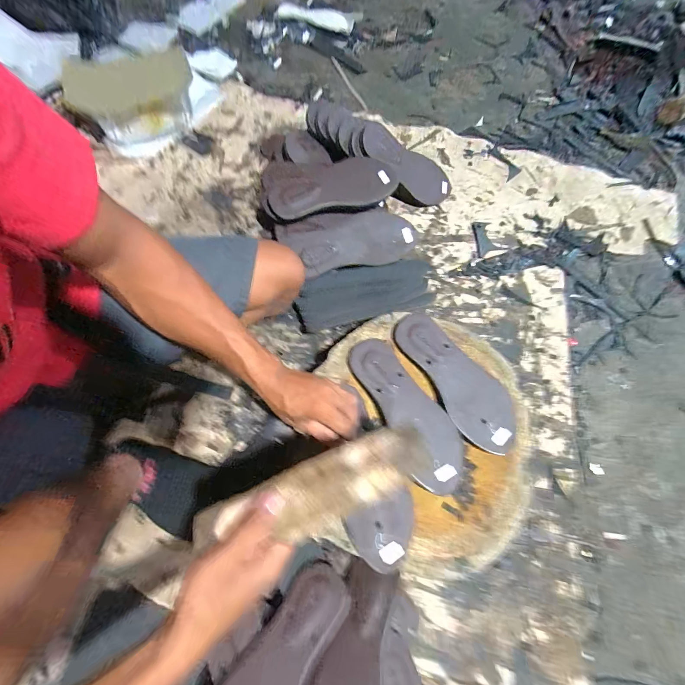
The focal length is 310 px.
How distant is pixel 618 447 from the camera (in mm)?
537

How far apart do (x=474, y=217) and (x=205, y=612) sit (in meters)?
0.79

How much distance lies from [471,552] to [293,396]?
31.3cm

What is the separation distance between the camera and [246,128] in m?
0.76

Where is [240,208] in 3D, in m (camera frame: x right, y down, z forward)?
(-0.220, -0.290, 0.660)

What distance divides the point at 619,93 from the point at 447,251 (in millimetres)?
809

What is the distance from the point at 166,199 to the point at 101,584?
0.70 metres

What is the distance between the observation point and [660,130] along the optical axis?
81.8 cm

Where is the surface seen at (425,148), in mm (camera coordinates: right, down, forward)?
(202, -473, 745)

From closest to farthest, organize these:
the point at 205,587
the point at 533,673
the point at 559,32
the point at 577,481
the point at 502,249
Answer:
1. the point at 205,587
2. the point at 533,673
3. the point at 577,481
4. the point at 502,249
5. the point at 559,32

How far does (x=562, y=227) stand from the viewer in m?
0.69

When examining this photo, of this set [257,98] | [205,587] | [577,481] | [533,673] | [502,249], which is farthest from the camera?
[257,98]

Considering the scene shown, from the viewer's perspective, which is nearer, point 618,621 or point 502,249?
point 618,621

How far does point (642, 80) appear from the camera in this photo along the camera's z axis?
90.4cm

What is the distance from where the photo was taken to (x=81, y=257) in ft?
0.95

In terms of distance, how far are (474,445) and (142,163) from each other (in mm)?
882

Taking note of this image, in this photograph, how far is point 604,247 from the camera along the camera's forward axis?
26.77 inches

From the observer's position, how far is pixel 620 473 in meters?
0.52

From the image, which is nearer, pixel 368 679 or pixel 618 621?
pixel 368 679

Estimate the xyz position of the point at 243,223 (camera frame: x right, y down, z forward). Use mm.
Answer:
(-212, -253, 652)

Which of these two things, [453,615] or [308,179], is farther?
[308,179]

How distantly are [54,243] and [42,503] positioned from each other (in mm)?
199

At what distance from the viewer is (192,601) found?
25.4cm
